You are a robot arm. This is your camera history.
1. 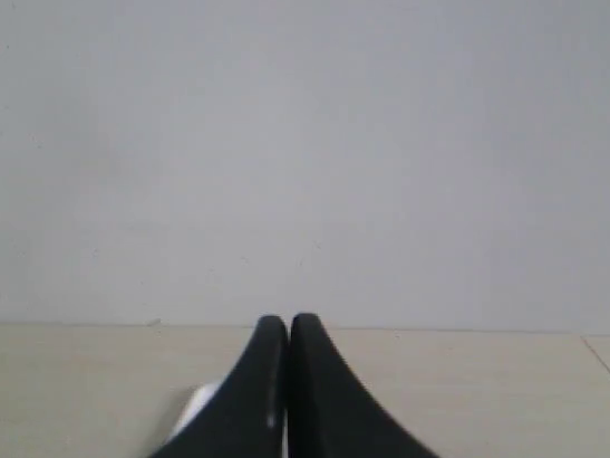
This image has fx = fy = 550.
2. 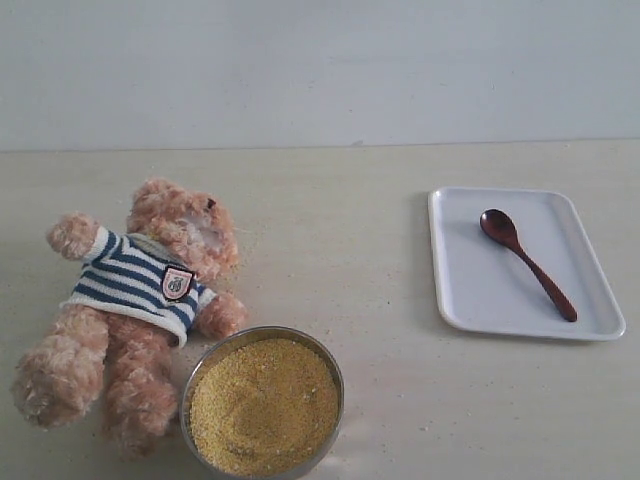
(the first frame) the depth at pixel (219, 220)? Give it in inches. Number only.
28.7

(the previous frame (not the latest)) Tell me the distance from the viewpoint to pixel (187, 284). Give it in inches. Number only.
30.2

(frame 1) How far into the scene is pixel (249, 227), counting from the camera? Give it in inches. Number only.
28.8

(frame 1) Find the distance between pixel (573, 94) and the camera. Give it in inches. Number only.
25.6

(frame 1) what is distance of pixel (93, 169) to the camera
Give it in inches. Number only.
27.9

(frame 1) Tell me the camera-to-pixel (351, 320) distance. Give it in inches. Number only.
30.6

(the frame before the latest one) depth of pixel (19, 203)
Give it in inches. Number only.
28.8

